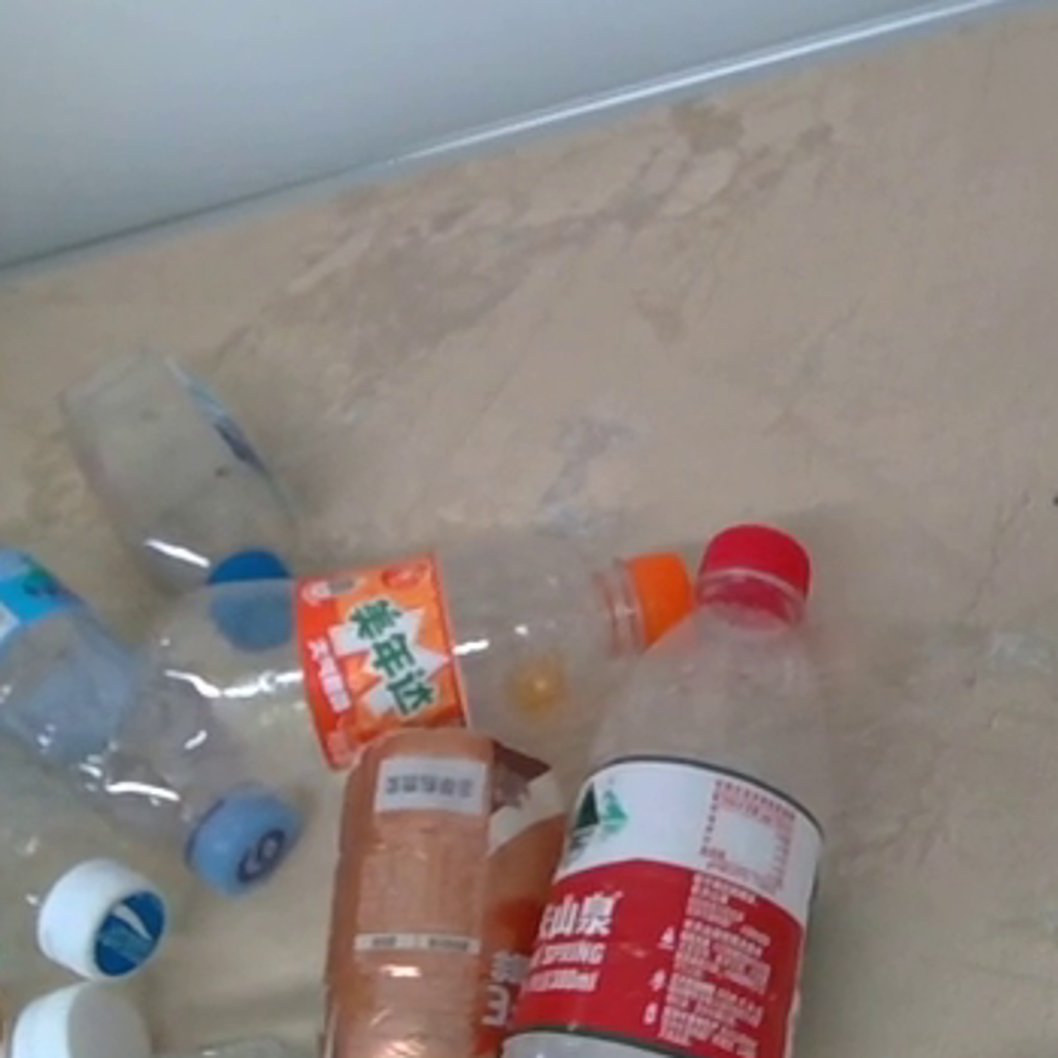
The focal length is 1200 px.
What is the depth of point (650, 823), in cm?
27.1
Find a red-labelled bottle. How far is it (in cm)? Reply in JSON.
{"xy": [668, 944], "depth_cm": 25.2}
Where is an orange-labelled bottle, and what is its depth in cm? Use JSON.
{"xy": [438, 644], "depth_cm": 32.9}
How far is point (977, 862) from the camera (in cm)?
30.4
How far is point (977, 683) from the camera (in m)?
0.332
